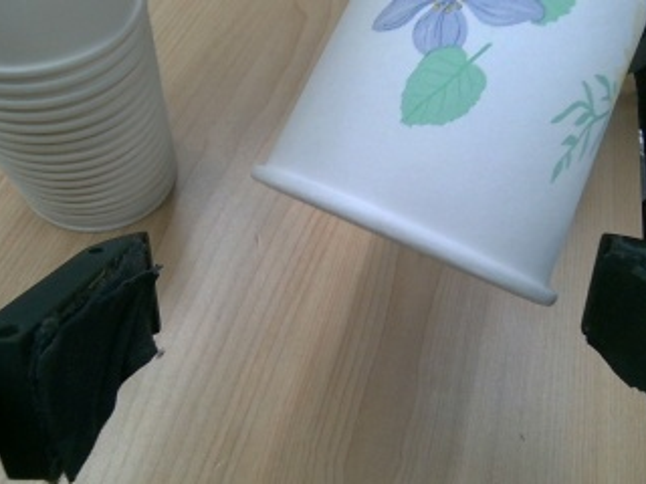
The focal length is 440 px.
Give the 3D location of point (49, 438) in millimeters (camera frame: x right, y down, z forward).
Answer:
(-39, 28, 61)

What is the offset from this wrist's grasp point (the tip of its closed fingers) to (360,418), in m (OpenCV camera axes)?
(0.005, 0.068, 0.070)

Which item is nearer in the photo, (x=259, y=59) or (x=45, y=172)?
(x=45, y=172)

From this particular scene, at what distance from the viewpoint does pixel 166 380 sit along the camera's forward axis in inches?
6.97

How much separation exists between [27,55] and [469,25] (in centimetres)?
11.8

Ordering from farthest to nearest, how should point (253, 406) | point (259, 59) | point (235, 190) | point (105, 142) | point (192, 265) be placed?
point (259, 59) > point (235, 190) > point (192, 265) > point (253, 406) > point (105, 142)

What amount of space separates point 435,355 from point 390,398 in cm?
3.0

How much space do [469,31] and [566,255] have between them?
21.8 centimetres

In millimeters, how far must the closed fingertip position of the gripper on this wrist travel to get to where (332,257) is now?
103

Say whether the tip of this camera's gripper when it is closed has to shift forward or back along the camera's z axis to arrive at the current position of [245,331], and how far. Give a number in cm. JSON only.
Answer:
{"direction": "forward", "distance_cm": 7.9}

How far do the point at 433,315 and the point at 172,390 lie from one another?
121 millimetres

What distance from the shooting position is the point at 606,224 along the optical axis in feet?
0.841

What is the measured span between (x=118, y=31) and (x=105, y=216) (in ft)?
0.286

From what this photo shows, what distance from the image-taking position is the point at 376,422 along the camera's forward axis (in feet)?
0.602

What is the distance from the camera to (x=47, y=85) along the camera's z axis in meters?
0.127

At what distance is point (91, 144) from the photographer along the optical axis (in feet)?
0.503

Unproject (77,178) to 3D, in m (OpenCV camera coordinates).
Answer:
(-0.093, -0.024, 0.165)

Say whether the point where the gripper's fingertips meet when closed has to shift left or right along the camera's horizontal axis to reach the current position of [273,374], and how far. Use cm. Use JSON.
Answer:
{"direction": "left", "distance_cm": 3.2}

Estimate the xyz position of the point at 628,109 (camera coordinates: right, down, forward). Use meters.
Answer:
(0.218, -0.094, 0.309)

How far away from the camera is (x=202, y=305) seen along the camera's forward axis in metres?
0.194

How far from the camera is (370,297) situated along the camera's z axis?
0.685 feet

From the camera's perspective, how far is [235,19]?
28.2 cm

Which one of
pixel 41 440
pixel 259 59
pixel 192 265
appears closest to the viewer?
pixel 41 440

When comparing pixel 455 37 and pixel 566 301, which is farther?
pixel 566 301

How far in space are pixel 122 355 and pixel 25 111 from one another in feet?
0.331

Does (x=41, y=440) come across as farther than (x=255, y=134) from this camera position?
No

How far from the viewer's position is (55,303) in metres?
0.065
